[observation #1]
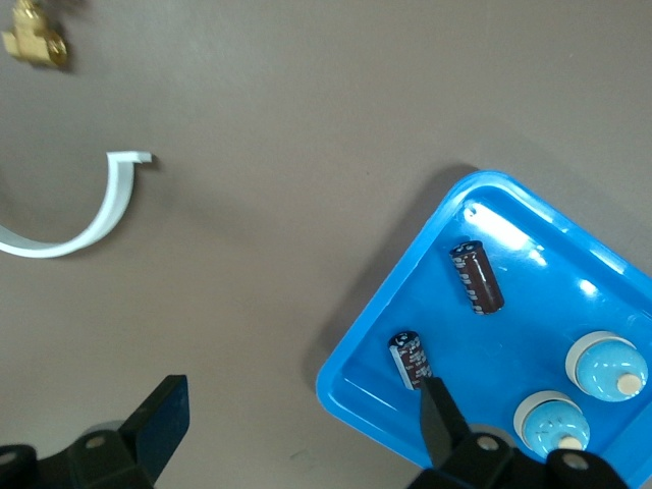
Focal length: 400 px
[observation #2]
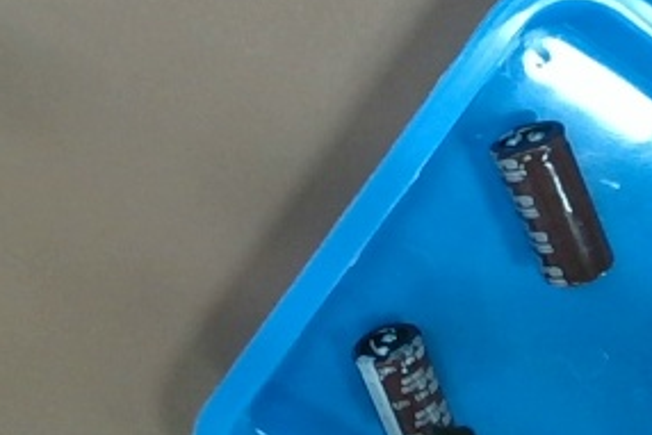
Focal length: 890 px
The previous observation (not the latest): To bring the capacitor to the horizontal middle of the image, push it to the left.
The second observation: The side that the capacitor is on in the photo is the right.
